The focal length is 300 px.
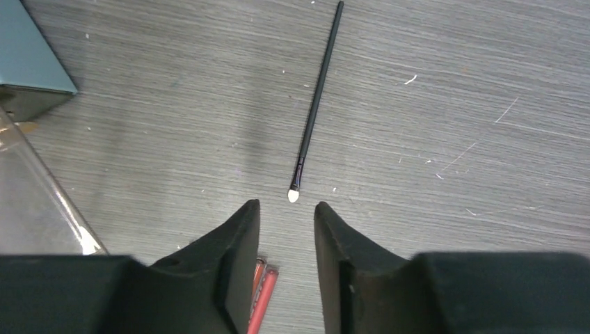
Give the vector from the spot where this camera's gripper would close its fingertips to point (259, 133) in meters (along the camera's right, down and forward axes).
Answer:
(-0.023, -0.049, 0.101)

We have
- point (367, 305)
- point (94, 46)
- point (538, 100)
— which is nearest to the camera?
point (367, 305)

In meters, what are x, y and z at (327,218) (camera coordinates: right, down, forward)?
(0.014, 0.018, 0.114)

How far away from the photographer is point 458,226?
0.279m

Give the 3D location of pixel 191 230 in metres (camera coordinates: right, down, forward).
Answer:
(-0.087, 0.052, 0.261)

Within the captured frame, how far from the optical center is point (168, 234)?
0.855ft

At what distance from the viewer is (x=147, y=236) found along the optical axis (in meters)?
0.260

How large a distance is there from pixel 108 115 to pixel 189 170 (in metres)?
0.076

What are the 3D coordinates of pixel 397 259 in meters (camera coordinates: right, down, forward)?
(0.027, 0.023, 0.077)

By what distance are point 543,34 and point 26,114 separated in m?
0.414

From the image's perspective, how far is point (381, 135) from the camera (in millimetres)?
258

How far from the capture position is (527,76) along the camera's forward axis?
0.845 ft

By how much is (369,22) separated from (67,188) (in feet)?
0.927

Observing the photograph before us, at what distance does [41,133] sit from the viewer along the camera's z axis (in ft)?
0.781

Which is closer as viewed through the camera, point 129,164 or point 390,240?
point 129,164

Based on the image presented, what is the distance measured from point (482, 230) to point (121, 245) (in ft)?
1.079

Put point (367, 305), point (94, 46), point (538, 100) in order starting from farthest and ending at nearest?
point (538, 100), point (94, 46), point (367, 305)

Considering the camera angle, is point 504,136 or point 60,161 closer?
point 60,161

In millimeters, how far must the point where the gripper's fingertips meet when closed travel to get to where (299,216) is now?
119

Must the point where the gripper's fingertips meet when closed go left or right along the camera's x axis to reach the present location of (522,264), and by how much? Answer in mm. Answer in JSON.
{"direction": "right", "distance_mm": 29}

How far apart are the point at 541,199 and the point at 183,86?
338 mm

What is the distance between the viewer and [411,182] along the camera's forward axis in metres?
0.268

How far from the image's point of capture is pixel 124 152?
246 millimetres

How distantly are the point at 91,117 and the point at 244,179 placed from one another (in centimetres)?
13.2

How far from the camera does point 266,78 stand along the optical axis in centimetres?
24.3

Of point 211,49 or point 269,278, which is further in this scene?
point 269,278

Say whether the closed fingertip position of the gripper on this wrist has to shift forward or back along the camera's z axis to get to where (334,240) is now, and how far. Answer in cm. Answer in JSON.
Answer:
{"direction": "back", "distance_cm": 5.7}
